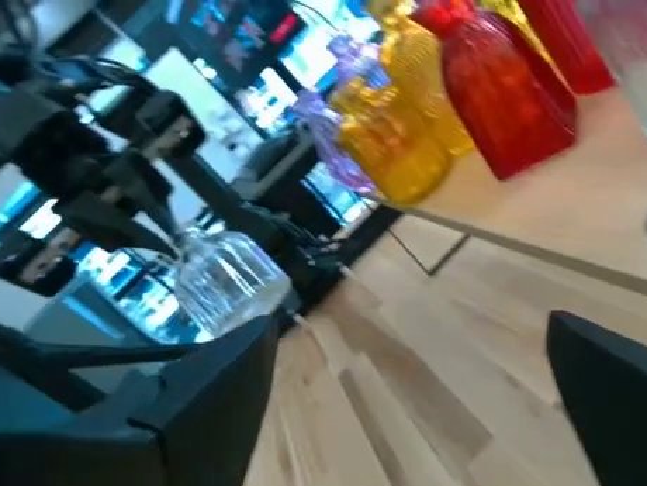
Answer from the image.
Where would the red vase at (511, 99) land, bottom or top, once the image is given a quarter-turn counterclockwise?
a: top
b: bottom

a

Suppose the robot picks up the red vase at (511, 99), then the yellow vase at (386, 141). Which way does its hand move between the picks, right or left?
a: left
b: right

a

